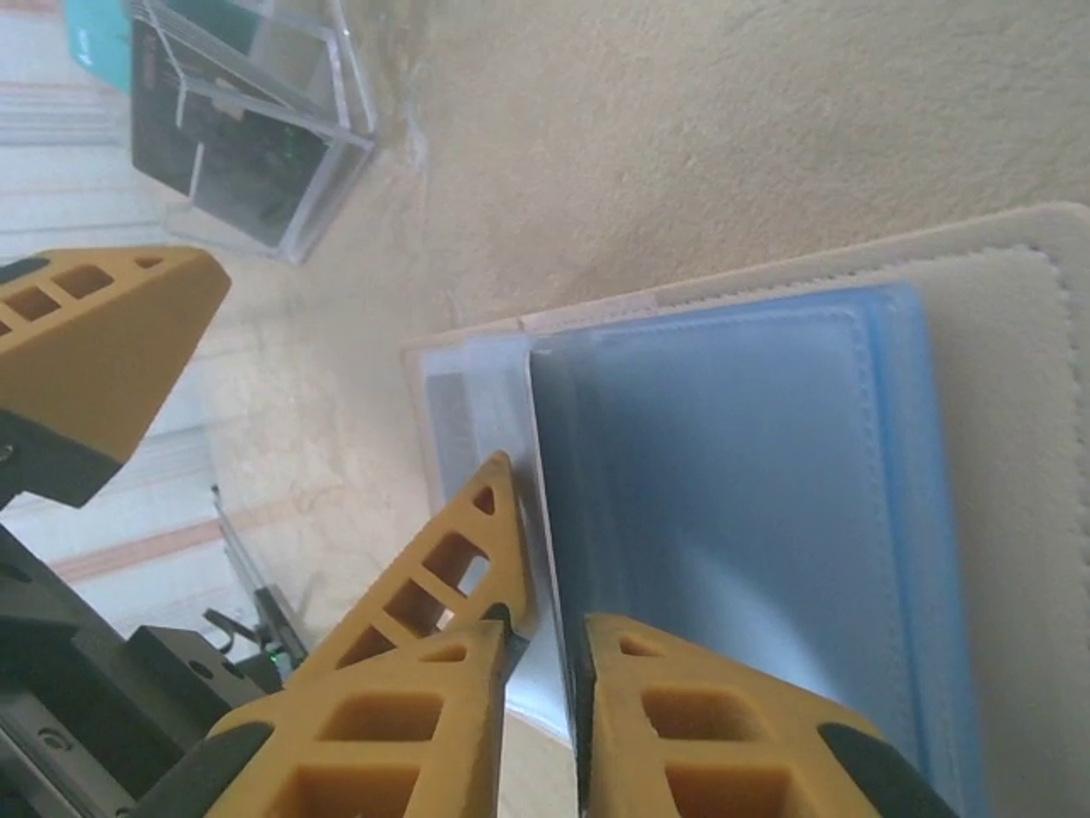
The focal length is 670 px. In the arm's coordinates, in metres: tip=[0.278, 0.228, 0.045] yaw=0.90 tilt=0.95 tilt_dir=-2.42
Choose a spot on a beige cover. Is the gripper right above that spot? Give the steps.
Beige cover: at (1022, 443)
Spot straight below the gripper: (688, 579)
Offset right in the image ≈ 0.040 m
Offset up in the image ≈ 0.035 m
Image right, in the arm's axes = (cos(yaw), sin(yaw)) = (cos(0.90), sin(0.90)) = (0.622, 0.783)
Image up, in the arm's axes = (-sin(yaw), cos(yaw)) = (-0.783, 0.622)
Move = offset right · image right + offset up · image up = 0.040 · (0.622, 0.783) + 0.035 · (-0.783, 0.622) = (-0.003, 0.053) m
Target = tip + move = (0.278, 0.228) + (-0.003, 0.053) = (0.275, 0.281) m
Distance to move = √((-0.003)² + 0.053²) = 0.053 m
Lined up (within 0.02 m)? 0.053 ≥ 0.02, so no
